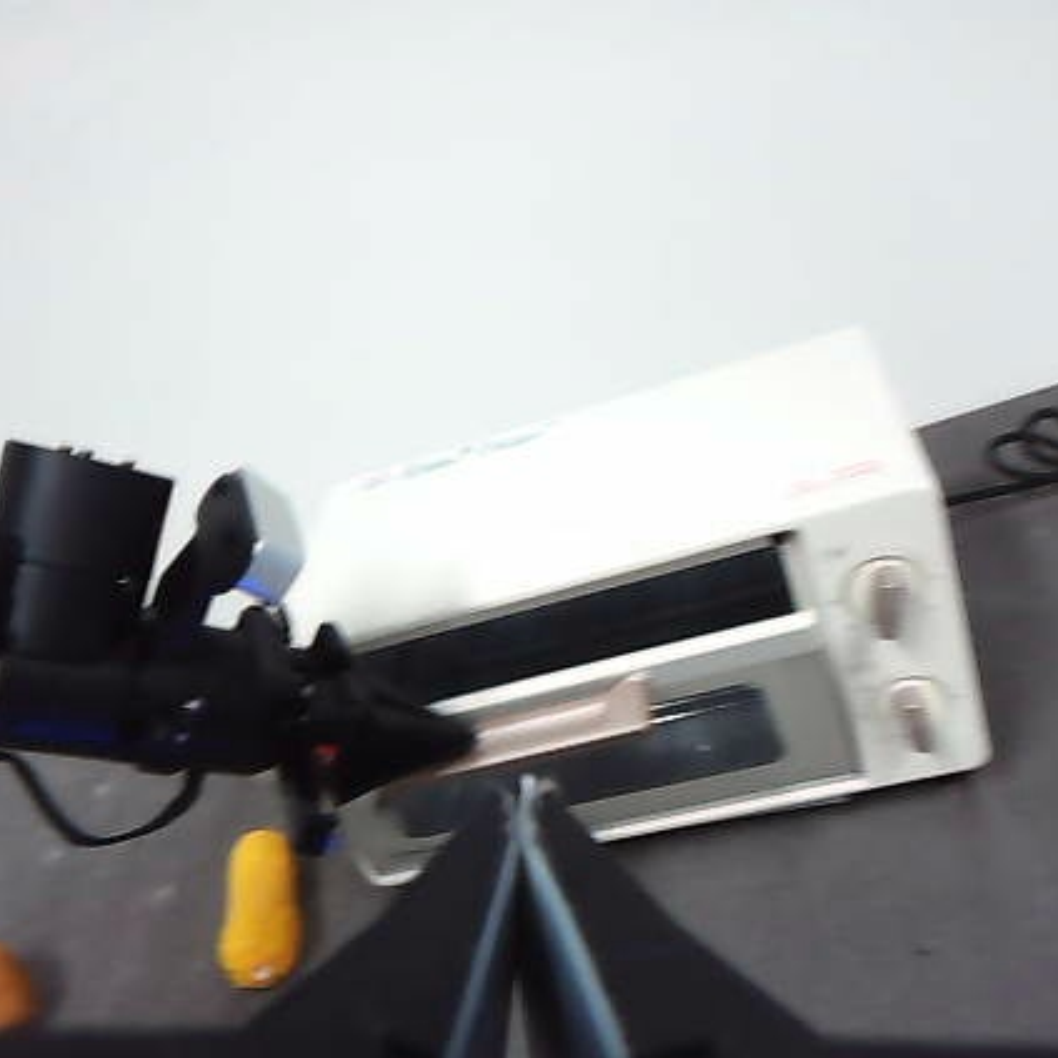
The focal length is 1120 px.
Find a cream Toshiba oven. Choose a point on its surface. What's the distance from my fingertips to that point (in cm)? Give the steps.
Where the fingertips would meet: at (539, 867), depth ≈ 12.3 cm
Cream Toshiba oven: at (686, 589), depth ≈ 54.6 cm
Ahead = object depth − fingertip depth = 54.6 − 12.3 = 42.3 cm
Right of the fingertips ≈ 7.5 cm
Down from the fingertips ≈ -3.3 cm
Total distance = √(ahead² + right² + down²) = √(42.3² + 7.5² + (-3.3)²) = 43.1 cm
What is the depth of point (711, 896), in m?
0.619
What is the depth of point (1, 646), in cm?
42.1
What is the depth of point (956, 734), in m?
0.586
